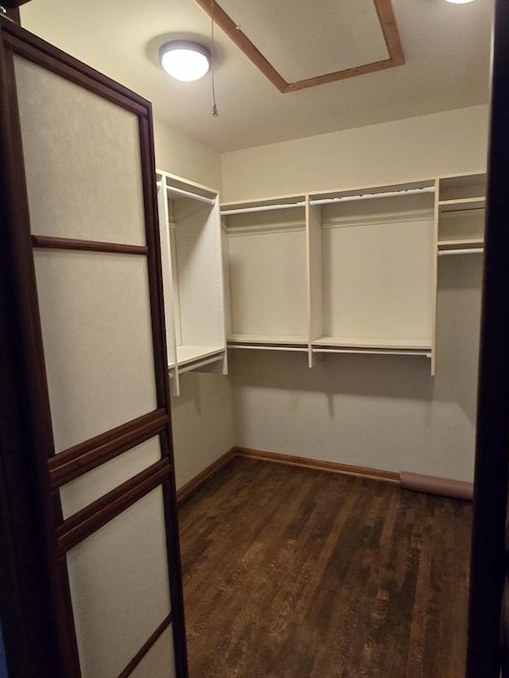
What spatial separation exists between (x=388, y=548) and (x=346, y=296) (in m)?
1.80

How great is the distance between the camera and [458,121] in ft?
8.39

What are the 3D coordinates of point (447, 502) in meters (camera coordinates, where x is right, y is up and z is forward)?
(1.43, -1.20, 2.79)

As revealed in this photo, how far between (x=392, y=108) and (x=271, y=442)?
2.81 m

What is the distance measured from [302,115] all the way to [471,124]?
3.74 ft

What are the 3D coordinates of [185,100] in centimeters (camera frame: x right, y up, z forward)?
(-41, 144, 232)

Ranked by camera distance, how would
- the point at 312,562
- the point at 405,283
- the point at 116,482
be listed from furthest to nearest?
the point at 405,283
the point at 312,562
the point at 116,482

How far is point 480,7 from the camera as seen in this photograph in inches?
60.7

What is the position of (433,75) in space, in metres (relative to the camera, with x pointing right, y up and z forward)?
(1.01, 1.49, 2.12)

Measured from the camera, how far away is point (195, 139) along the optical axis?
9.83 feet

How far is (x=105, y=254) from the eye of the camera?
3.62ft

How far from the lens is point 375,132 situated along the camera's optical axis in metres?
2.79

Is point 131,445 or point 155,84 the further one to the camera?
point 155,84

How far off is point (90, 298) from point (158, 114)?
2010 mm

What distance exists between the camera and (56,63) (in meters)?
0.93

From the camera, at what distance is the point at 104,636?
1.11 m

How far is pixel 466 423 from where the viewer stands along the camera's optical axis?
2.82 meters

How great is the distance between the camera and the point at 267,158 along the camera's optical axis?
3173 millimetres

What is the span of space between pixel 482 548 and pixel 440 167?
9.36 feet

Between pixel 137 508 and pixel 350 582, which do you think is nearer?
pixel 137 508

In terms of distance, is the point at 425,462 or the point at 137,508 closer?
the point at 137,508

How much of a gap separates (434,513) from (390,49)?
283 centimetres

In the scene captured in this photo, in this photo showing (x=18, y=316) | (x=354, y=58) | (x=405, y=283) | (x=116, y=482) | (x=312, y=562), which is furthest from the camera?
(x=405, y=283)
